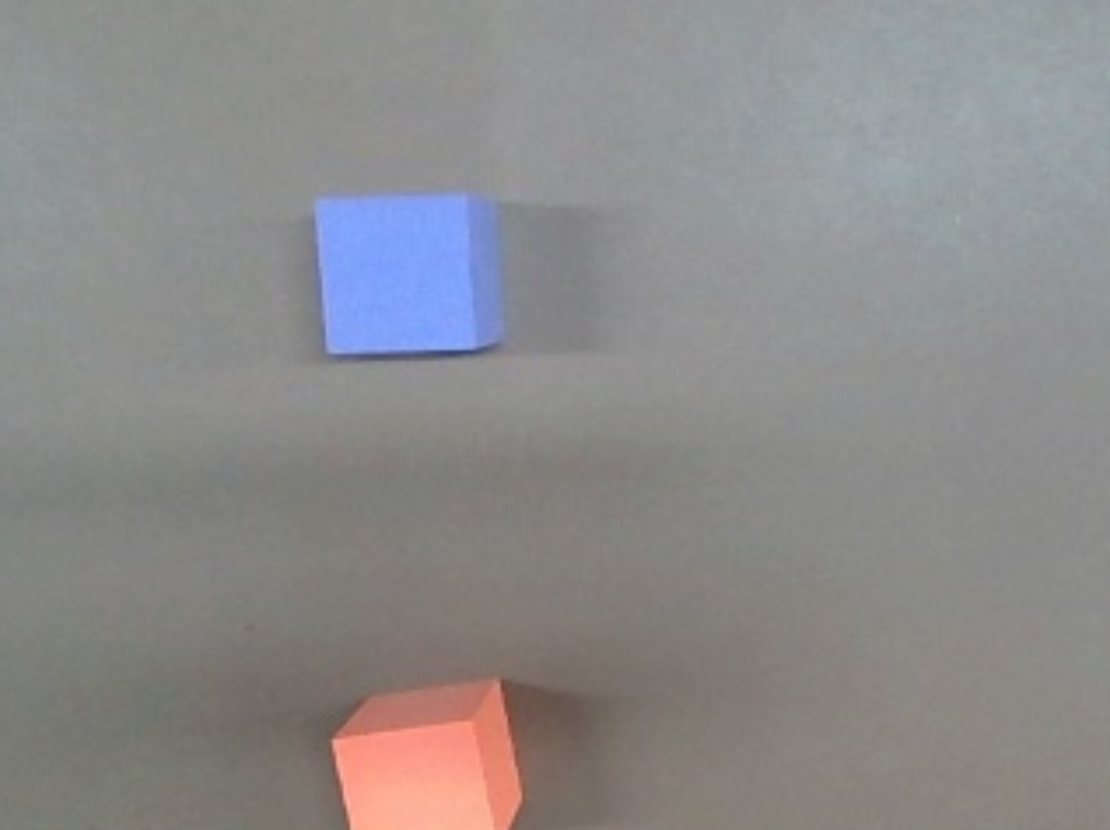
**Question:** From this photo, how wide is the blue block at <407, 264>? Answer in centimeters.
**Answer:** About 6.8 centimeters, judging by the image.

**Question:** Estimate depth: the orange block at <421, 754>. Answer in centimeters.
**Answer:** Looks like 57.0 centimeters.

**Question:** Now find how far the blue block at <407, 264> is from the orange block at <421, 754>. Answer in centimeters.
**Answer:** approx 20.2 centimeters

